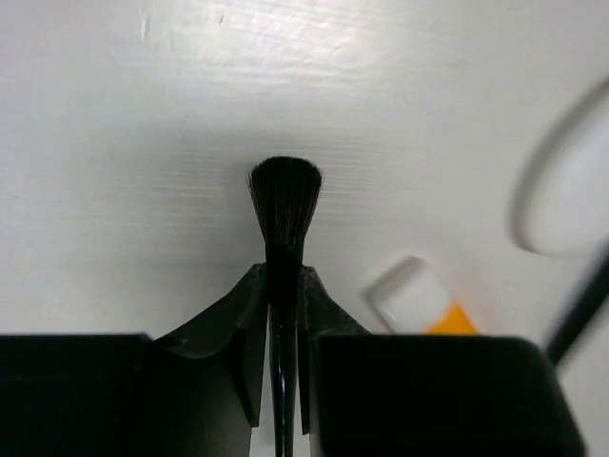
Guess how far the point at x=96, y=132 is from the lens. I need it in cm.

The point at x=96, y=132 lies at roughly 16 centimetres from the camera.

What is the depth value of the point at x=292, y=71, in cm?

The point at x=292, y=71 is at a depth of 16 centimetres.

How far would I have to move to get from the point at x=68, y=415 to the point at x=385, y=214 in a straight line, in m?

The 3D distance between the point at x=68, y=415 and the point at x=385, y=214 comes to 0.17 metres.

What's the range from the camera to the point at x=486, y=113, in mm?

From the viewpoint of this photo, the point at x=486, y=113 is 171 millimetres away.

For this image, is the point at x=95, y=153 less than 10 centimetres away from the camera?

No

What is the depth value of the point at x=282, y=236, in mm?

The point at x=282, y=236 sits 149 millimetres from the camera.

